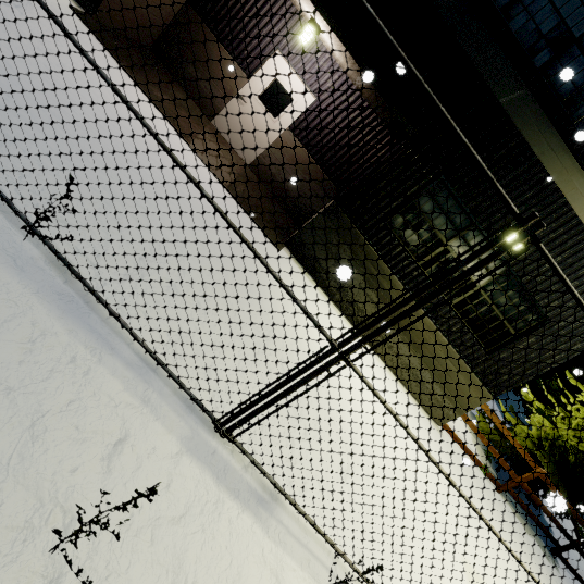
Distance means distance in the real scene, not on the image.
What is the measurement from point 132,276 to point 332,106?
23.3 feet

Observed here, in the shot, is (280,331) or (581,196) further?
(581,196)

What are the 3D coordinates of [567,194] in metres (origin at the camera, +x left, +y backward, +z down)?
(-5.34, -6.40, -1.91)

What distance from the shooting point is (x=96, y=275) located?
3.30 m

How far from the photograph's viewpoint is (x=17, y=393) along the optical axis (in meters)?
2.30

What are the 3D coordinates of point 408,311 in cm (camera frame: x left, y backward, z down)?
(-87, -256, 14)

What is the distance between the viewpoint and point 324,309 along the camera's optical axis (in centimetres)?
751

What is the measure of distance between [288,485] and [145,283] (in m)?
2.54

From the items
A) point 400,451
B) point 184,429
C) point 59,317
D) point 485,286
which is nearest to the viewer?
point 59,317

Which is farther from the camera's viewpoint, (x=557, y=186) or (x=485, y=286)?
(x=485, y=286)

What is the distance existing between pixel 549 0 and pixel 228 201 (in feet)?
22.0

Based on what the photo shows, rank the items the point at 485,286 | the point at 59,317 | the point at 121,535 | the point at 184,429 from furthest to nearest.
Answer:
1. the point at 485,286
2. the point at 184,429
3. the point at 59,317
4. the point at 121,535

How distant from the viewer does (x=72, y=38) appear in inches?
94.9

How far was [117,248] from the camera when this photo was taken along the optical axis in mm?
3748

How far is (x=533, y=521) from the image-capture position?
10551 millimetres

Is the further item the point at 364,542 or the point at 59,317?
the point at 364,542

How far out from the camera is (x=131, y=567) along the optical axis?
2227 millimetres

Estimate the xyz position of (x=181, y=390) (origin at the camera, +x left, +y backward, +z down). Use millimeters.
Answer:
(994, -3251, 883)

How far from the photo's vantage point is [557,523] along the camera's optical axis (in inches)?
380

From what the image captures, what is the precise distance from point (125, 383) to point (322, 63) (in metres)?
8.48

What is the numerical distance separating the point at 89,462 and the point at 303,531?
2121mm

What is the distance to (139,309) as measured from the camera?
349 cm

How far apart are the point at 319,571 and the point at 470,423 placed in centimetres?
704
